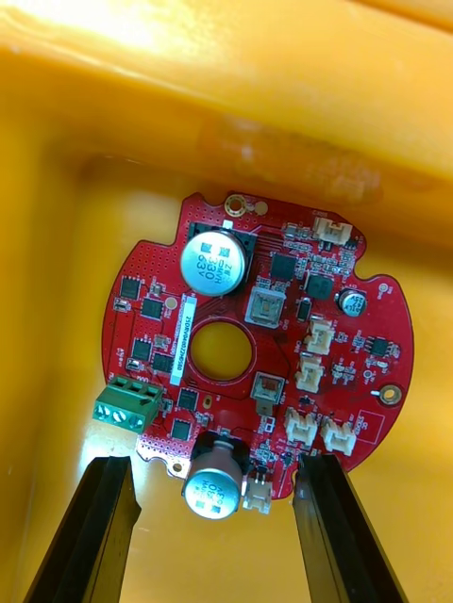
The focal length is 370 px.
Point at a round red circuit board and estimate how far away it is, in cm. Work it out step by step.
Pixel: (275, 350)
Opposite edges: (144, 461), (363, 237)
Apparent span = sqrt((363 - 144)^2 + (461 - 237)^2) = 313 px
Physical span: about 9.8 cm
Distance = focal length * physical span / apparent span = 370 * 9.8 / 313 = 11.6 cm
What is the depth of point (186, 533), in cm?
13.3
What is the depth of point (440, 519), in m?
0.133
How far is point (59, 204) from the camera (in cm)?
9.7
